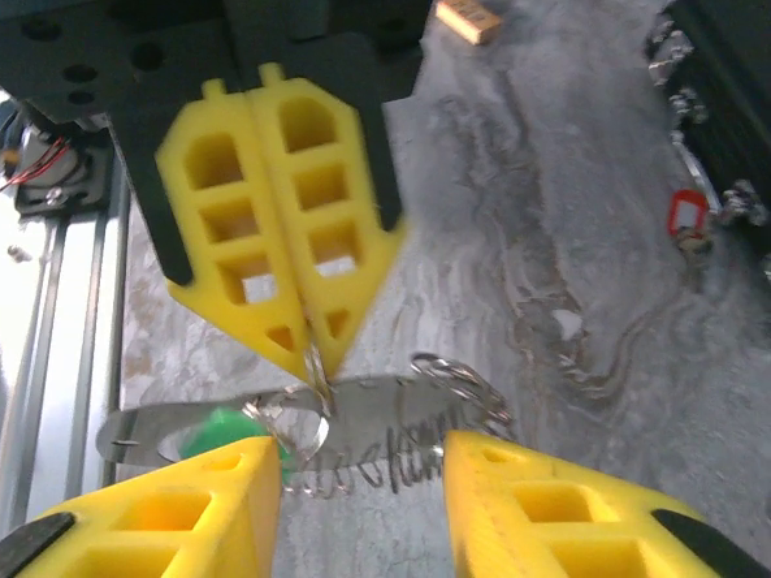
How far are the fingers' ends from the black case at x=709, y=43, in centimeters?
approx 43.5 centimeters
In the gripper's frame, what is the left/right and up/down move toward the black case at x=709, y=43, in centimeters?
26.4 centimeters to the right, then 6.2 centimeters up
